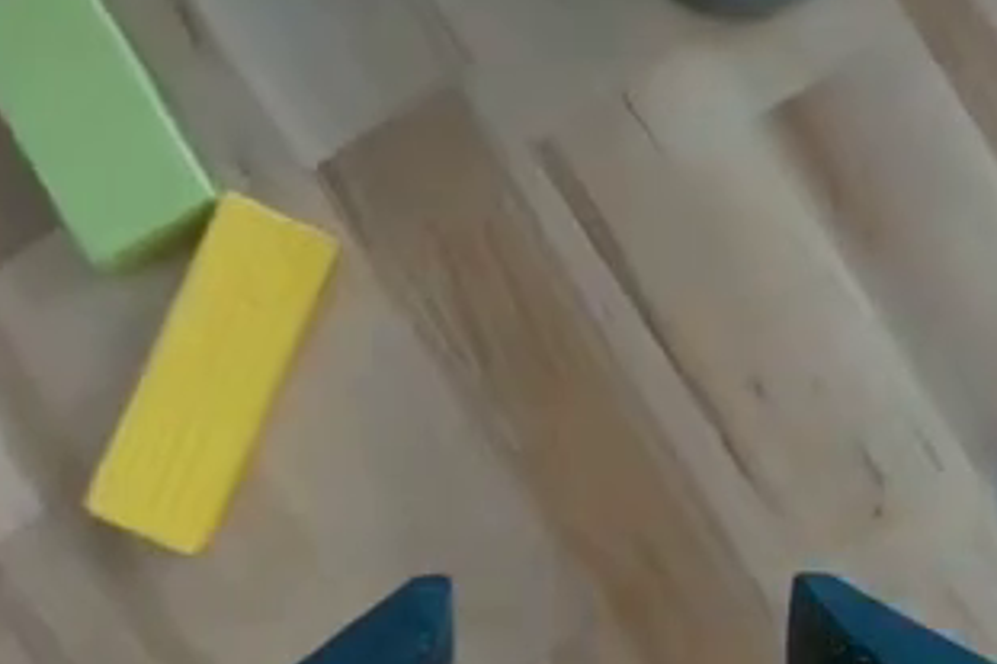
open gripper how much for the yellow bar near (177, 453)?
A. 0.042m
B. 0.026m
B
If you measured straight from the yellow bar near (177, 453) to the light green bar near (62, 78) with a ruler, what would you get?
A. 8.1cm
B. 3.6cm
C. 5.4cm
A
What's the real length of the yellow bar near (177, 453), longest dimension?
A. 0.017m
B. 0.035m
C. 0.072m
C
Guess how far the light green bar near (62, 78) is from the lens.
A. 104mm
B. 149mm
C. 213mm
C
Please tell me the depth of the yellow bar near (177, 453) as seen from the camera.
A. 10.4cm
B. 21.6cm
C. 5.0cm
B
